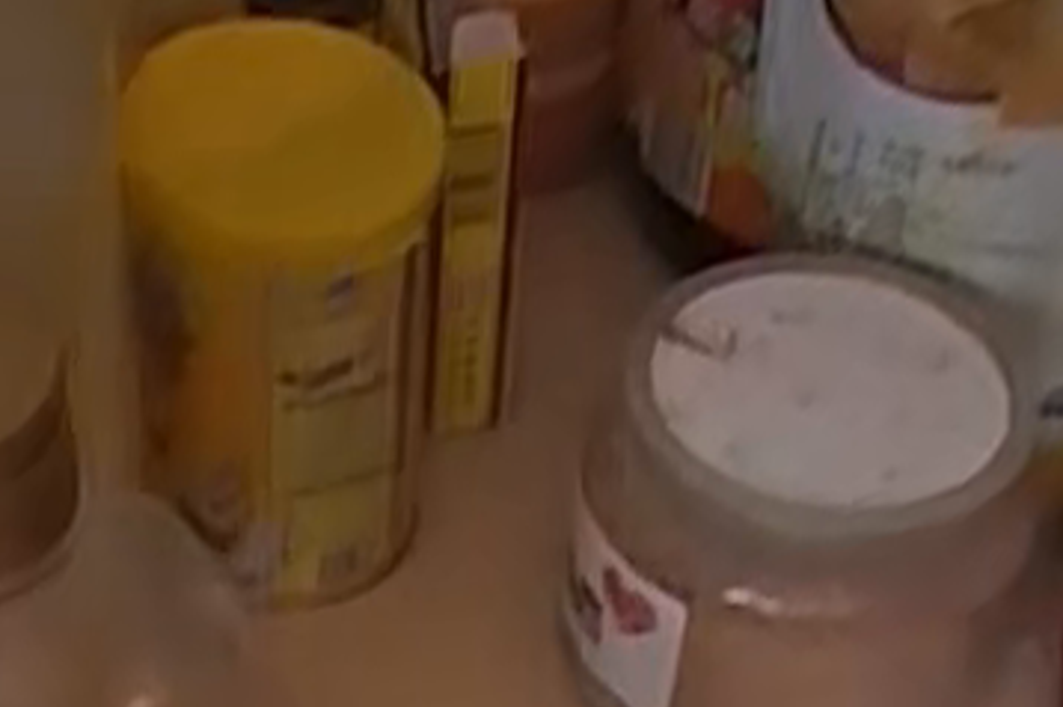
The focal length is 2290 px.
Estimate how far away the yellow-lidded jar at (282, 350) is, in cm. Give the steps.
Opposite edges: (279, 19), (279, 607)
Physical span ~ 14.4 cm
Span in pixels = 607 - 19 = 588 px
Distance from the camera = focal length * physical span / span in pixels = 2290 * 14.4 / 588 = 56.1 cm
